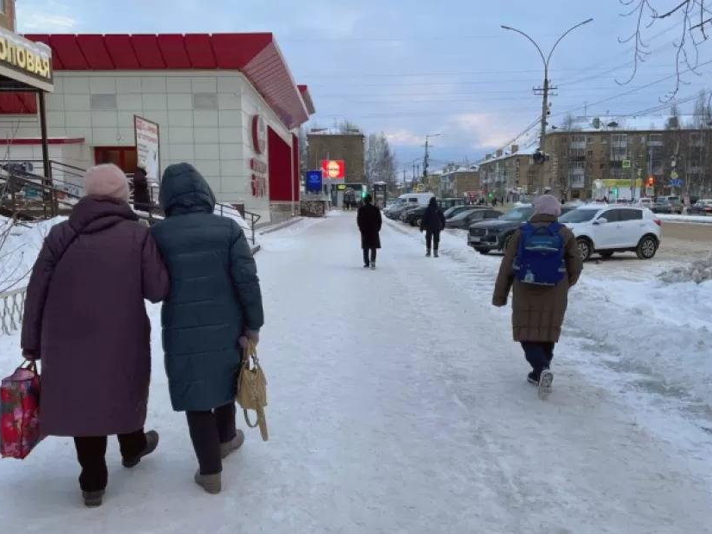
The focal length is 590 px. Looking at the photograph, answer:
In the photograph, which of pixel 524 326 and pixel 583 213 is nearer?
pixel 524 326

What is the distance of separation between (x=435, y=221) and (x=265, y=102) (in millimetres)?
21011

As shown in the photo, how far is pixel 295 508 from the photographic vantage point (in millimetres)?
3174

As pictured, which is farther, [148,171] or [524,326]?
[148,171]

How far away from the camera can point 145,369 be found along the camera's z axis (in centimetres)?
314

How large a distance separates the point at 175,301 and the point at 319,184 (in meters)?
68.9

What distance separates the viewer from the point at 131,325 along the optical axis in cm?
302

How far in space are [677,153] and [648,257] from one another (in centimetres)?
7126

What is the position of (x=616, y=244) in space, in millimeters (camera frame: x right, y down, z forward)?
(7548, -662, 17252)

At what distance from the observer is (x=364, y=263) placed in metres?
14.5

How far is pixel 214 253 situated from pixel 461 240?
65.6ft

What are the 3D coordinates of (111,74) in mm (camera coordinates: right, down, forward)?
(-11028, -8678, 26582)

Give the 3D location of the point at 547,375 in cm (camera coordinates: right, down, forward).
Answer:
(159, 90, 493)

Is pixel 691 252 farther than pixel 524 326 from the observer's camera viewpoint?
Yes

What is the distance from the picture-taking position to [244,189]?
2784 centimetres

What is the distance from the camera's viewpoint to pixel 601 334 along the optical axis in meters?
7.11

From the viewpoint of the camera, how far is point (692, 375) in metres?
5.28

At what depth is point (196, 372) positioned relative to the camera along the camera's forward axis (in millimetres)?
3142

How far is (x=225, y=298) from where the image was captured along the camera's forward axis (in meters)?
3.17

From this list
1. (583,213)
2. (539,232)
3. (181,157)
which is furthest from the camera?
(181,157)

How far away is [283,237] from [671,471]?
22.8 m

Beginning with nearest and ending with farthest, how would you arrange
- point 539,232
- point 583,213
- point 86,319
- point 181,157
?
point 86,319, point 539,232, point 583,213, point 181,157

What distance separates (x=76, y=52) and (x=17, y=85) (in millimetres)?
10902
